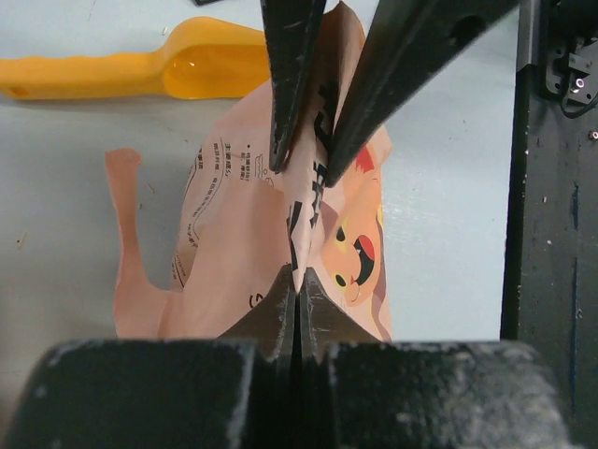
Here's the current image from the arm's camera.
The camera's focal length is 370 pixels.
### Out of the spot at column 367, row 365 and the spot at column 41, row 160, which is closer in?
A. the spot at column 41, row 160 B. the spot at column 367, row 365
B. the spot at column 367, row 365

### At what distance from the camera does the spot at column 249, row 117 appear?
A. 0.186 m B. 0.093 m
A. 0.186 m

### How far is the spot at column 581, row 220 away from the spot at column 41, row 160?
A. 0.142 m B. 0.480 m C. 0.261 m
B. 0.480 m

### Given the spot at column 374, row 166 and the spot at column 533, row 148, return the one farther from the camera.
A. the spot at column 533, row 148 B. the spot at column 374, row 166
A. the spot at column 533, row 148

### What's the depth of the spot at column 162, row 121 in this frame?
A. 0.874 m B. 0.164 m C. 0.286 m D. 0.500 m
C. 0.286 m

